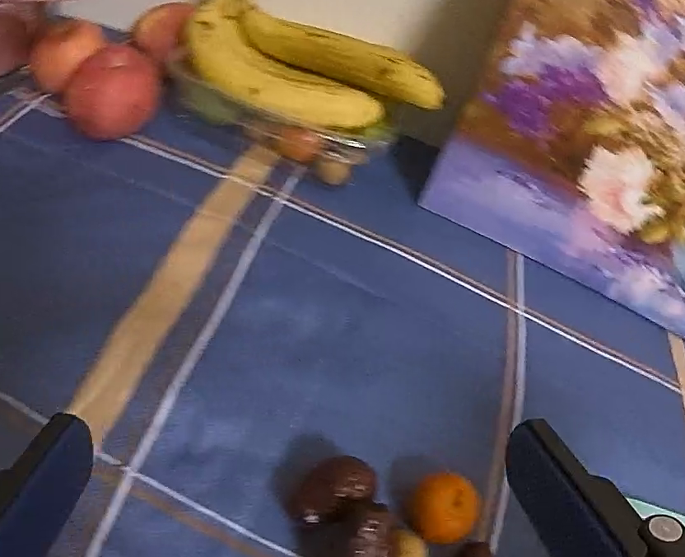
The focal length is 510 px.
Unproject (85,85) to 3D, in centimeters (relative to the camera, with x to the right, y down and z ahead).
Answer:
(-18.6, -14.3, 31.7)

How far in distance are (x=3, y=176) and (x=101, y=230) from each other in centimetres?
9.6

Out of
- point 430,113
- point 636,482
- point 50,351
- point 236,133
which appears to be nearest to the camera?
point 50,351

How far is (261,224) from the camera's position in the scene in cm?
34.5

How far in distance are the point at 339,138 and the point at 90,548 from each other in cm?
31.2

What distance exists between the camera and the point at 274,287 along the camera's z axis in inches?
12.40

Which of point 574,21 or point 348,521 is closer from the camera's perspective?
point 348,521

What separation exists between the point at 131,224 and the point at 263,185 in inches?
4.18

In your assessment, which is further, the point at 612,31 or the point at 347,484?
the point at 612,31

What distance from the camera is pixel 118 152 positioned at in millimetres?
347

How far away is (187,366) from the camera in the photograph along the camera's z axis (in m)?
0.26

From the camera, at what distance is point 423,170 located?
17.86 inches

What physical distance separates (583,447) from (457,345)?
11.9 centimetres

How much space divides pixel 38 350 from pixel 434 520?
0.23 m

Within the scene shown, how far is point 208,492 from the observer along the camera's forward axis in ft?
0.74

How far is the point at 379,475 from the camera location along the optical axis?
0.26m

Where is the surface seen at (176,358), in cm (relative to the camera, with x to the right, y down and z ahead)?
(-9.0, 4.4, 26.4)

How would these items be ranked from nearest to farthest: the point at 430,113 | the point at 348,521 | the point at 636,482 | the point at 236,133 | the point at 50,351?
the point at 348,521 < the point at 50,351 < the point at 636,482 < the point at 236,133 < the point at 430,113

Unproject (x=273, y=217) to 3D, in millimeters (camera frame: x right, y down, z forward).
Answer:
(-48, -43, 352)

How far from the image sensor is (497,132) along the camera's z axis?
0.37 m

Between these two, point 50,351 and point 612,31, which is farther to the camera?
point 612,31

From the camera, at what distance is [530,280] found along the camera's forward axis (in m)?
0.40

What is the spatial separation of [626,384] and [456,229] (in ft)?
0.64
